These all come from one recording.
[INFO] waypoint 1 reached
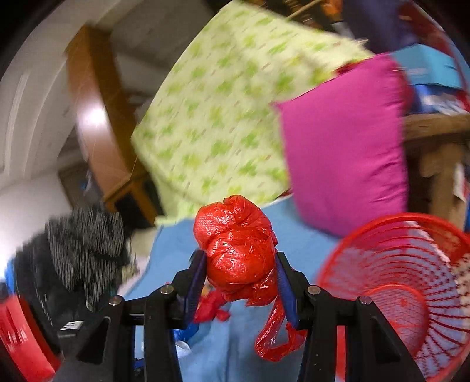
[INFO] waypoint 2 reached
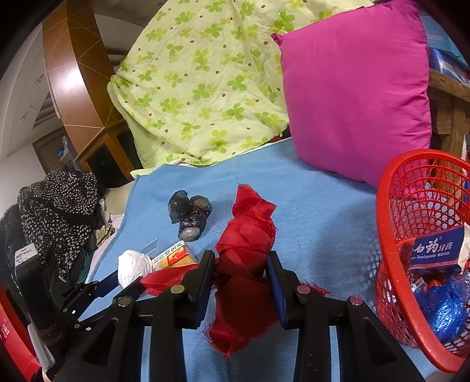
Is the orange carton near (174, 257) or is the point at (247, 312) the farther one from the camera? orange carton near (174, 257)
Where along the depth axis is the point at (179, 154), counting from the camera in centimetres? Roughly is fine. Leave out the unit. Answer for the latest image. 87
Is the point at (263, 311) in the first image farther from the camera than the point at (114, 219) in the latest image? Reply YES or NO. NO
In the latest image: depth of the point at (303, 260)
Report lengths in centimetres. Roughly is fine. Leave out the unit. 25
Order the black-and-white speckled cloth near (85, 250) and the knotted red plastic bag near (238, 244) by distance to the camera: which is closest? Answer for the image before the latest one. knotted red plastic bag
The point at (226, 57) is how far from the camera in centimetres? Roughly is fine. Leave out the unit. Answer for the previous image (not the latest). 82
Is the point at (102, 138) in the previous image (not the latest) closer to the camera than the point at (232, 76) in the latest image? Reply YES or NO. NO
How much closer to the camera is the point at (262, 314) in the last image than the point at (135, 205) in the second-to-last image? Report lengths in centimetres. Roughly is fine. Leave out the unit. 101
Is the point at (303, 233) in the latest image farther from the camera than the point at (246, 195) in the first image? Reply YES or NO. NO
